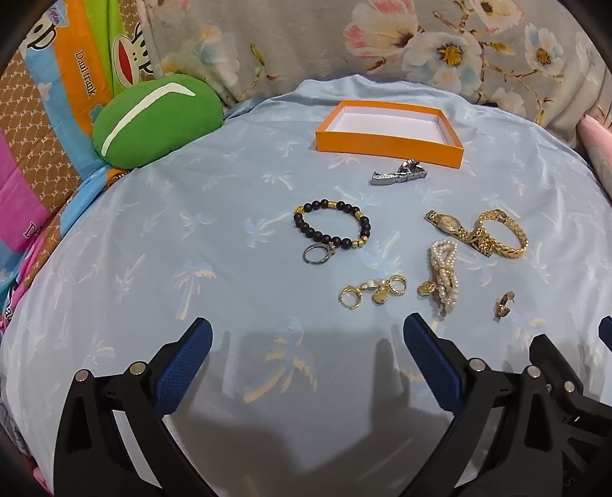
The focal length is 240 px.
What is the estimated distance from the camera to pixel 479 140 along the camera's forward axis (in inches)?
12.10

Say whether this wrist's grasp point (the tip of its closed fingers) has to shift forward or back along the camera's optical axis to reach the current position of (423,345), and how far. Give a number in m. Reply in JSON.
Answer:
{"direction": "back", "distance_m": 0.043}

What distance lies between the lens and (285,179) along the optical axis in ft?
0.881

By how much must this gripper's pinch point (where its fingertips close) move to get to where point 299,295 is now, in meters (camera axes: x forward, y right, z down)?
(0.024, -0.004, -0.004)

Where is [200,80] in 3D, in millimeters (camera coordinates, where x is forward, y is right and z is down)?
(489, -298, -473)

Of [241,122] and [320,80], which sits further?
[320,80]

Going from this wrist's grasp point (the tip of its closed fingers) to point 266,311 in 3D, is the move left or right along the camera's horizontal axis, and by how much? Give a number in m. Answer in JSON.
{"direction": "left", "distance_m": 0.026}

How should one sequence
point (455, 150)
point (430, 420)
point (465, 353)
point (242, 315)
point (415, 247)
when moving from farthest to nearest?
point (455, 150)
point (415, 247)
point (242, 315)
point (465, 353)
point (430, 420)

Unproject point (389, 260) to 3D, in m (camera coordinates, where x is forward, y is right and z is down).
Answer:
(0.166, 0.062, 0.009)

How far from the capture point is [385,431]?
0.288 feet

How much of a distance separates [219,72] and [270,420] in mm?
704

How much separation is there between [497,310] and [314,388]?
133mm

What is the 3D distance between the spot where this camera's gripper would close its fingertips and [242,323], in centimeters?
4.5

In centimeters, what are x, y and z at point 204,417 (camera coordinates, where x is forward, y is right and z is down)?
(10.0, -5.9, 9.7)

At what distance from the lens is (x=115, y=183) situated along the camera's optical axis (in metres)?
0.390

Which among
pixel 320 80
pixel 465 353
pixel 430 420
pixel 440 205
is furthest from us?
pixel 320 80

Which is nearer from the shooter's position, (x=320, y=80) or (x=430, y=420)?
(x=430, y=420)

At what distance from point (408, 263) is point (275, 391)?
125mm

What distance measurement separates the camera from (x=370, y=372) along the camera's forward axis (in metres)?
0.113

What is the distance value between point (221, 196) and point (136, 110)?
420mm

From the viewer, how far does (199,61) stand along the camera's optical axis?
0.439m

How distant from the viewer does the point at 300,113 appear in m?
0.451

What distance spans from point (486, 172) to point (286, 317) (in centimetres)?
32.2

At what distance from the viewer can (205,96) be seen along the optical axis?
0.478 m

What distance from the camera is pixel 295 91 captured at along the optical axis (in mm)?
465

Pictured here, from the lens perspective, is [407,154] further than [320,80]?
No

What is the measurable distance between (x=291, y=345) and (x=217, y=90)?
68.0cm
